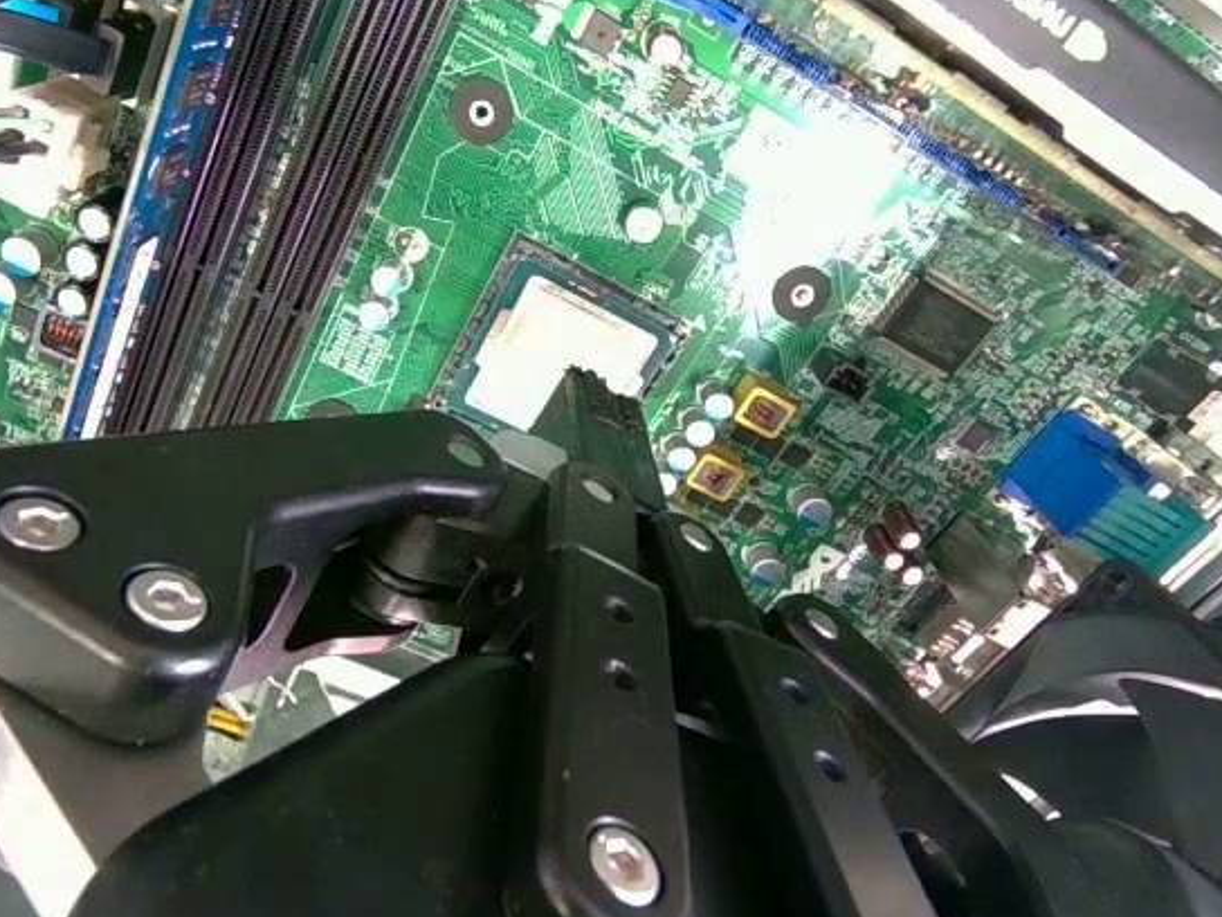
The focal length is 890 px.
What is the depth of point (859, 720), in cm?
10.9
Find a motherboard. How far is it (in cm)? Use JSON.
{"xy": [922, 353], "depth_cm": 19.0}
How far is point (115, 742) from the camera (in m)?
0.069
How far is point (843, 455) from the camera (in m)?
0.205
